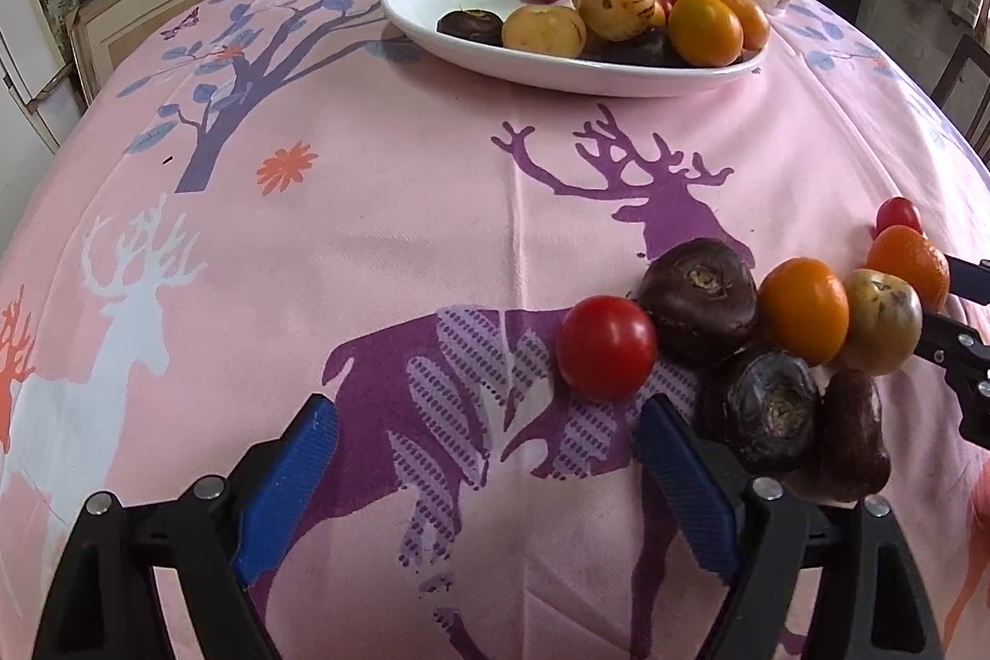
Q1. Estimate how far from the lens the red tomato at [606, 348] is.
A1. Approximately 0.110 m.

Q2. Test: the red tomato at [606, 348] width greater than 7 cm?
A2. No.

